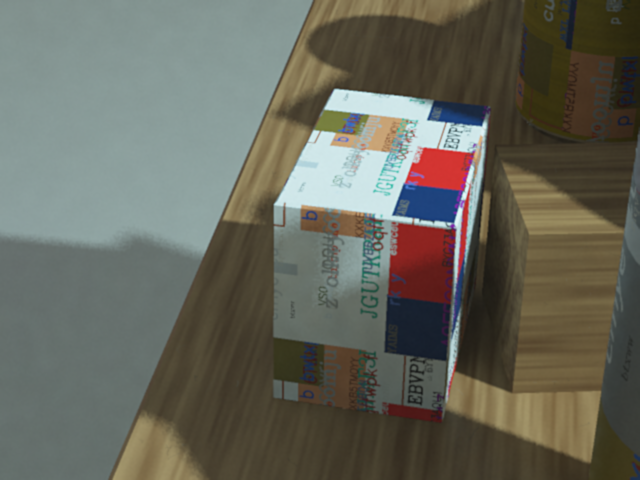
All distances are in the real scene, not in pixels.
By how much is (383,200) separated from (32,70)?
2282 millimetres

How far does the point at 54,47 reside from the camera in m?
2.692

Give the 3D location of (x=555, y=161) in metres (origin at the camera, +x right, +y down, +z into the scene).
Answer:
(0.073, -0.024, 0.450)

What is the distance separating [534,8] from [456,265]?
0.195m

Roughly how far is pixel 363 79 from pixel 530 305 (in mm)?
231

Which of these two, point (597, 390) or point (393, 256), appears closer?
point (393, 256)

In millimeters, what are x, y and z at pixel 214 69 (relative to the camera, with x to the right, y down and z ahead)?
(-189, -306, 2621)

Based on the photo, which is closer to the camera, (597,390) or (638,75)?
(597,390)

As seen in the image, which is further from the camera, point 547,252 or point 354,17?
point 354,17

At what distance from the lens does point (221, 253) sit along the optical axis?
1.661 ft

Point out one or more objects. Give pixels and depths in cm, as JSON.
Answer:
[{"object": "box", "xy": [379, 254], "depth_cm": 40.2}]

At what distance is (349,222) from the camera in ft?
1.307

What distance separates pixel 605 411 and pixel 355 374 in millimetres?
103

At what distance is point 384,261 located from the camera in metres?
0.402

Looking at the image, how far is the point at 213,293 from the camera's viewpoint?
48.4 cm

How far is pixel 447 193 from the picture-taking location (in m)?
0.407

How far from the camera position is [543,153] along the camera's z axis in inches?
17.89

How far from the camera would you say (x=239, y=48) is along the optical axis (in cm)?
270.4
